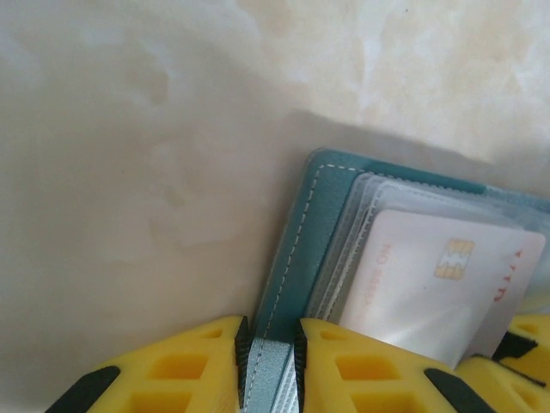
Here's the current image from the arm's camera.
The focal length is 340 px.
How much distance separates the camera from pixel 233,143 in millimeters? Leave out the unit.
76
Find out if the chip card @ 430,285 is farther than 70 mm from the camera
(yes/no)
Yes.
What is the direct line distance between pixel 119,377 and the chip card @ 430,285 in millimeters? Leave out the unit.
84
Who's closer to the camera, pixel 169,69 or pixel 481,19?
pixel 169,69
